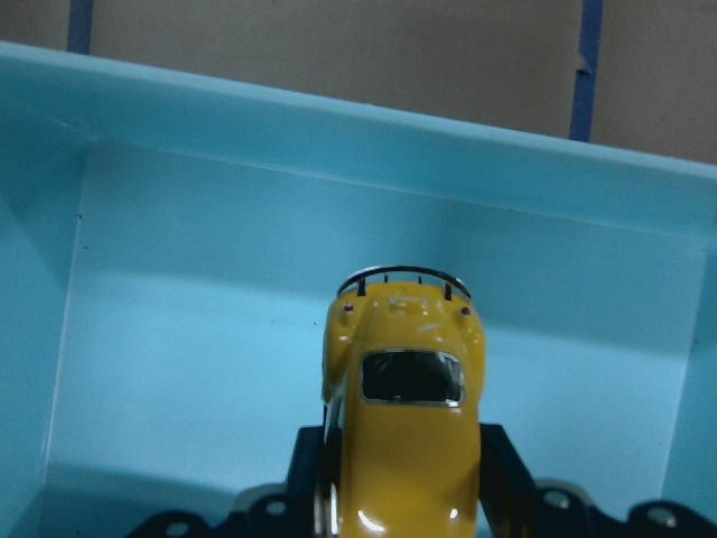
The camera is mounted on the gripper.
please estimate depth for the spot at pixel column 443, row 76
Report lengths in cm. About 24.8 cm
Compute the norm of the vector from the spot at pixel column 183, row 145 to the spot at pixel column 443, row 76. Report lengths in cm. About 12.5 cm
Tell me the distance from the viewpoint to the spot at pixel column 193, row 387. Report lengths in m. About 0.250 m
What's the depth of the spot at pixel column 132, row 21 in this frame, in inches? About 9.6 in
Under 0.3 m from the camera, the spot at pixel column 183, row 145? Yep
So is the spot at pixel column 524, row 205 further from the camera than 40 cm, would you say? Nope
